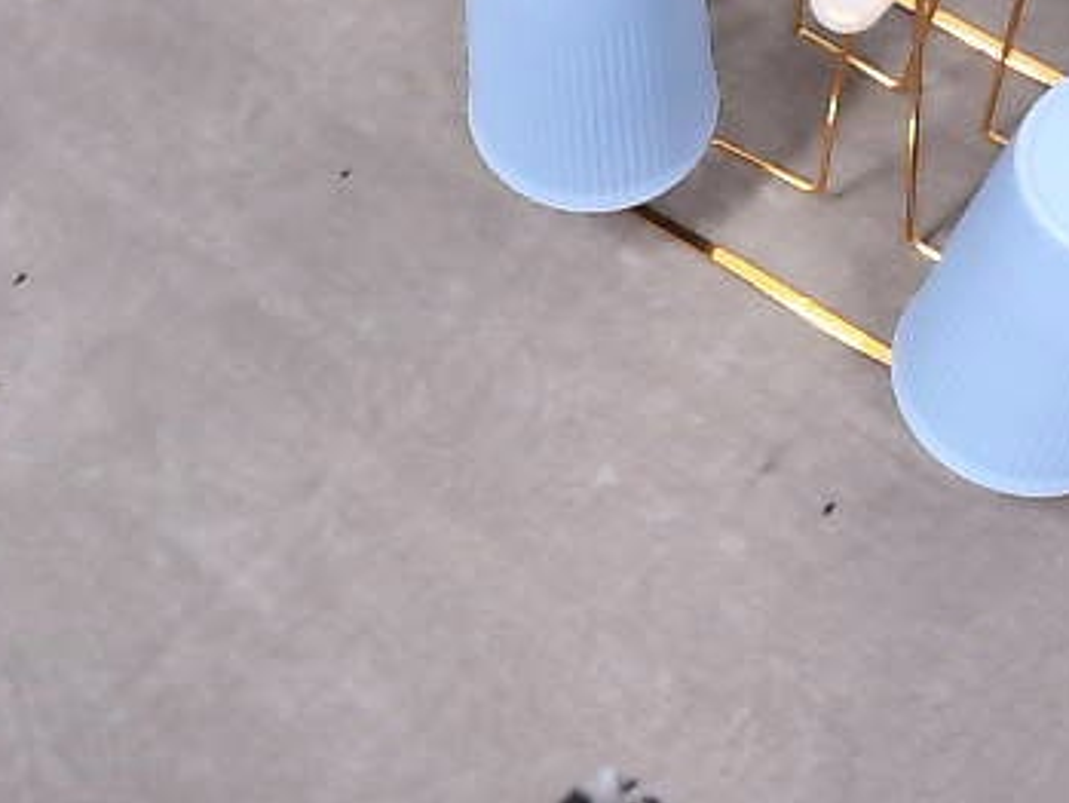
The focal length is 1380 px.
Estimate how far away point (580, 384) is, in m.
0.47
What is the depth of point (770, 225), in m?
0.49
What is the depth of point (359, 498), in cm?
46.7
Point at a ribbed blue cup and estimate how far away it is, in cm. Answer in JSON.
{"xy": [592, 93], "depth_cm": 39.5}
